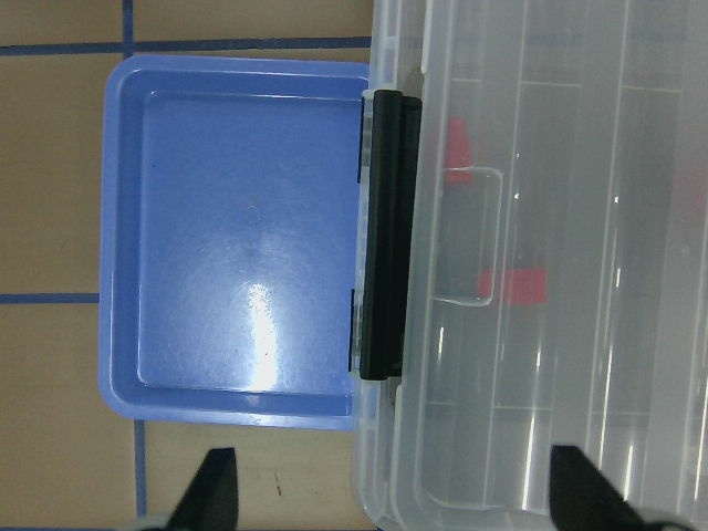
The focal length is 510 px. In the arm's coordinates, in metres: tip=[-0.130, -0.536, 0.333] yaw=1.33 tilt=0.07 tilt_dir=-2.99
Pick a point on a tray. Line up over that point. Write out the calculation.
Tray: pixel (243, 243)
Where the gripper would land: (383, 349)
Error right in the picture ≈ -0.127 m
Error up in the picture ≈ 0.067 m
Picture right, in the arm's axes = (cos(yaw), sin(yaw)) = (cos(1.33), sin(1.33)) = (0.238, 0.971)
Picture up, in the arm's axes = (-sin(yaw), cos(yaw)) = (-0.971, 0.238)
Move = error right * picture right + error up * picture up = -0.127 * (0.238, 0.971) + 0.067 * (-0.971, 0.238) = (-0.095, -0.107) m
Goal = tip + move = (-0.130, -0.536) + (-0.095, -0.107) = (-0.225, -0.643) m
Length of the move = sqrt((-0.095)^2 + (-0.107)^2) = 0.143 m
Already lined up (within 0.02 m)? 0.143 >= 0.02, so no
